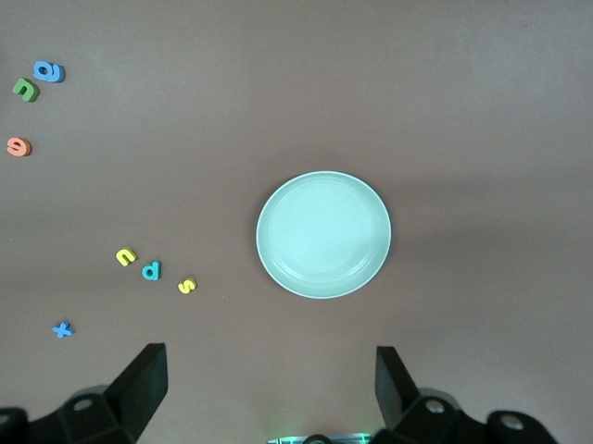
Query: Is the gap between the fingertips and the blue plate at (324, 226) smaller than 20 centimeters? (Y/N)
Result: N
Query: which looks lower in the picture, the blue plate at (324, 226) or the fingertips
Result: the fingertips
